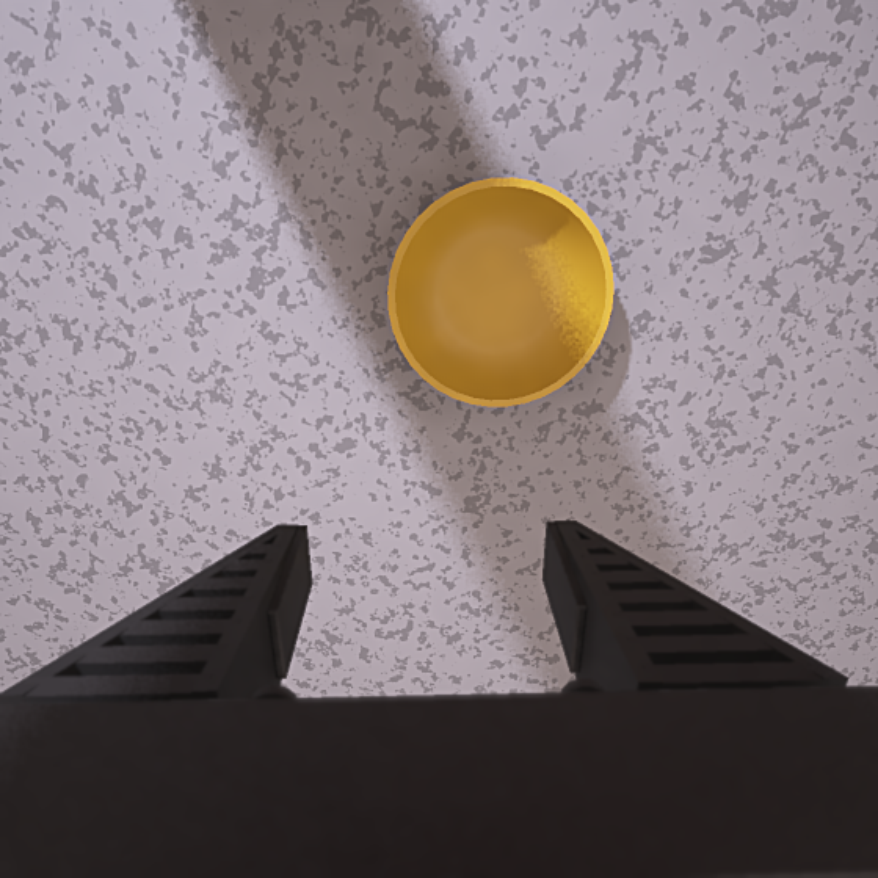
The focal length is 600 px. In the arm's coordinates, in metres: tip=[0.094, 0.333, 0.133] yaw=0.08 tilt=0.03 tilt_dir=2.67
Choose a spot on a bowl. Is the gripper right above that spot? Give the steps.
Bowl: pixel (500, 292)
Spot straight below the gripper: (433, 362)
Gap right in the picture ≈ 0.029 m
Gap up in the picture ≈ 0.028 m
Picture right, in the arm's axes = (cos(yaw), sin(yaw)) = (cos(0.08), sin(0.08)) = (0.997, 0.080)
Picture up, in the arm's axes = (-sin(yaw), cos(yaw)) = (-0.080, 0.997)
Move = gap right * picture right + gap up * picture up = 0.029 * (0.997, 0.080) + 0.028 * (-0.080, 0.997) = (0.027, 0.030) m
New position = tip + move = (0.094, 0.333) + (0.027, 0.030) = (0.121, 0.363) m
Length of the move = sqrt(0.027^2 + 0.030^2) = 0.040 m
Lined up (within 0.02 m)? 0.040 >= 0.02, so no
